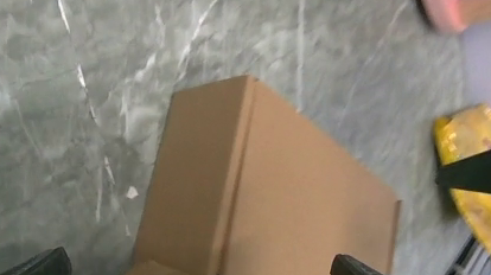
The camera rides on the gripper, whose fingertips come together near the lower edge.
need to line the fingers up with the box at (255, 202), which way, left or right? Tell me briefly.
Right, no doubt.

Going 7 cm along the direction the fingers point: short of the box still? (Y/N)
N

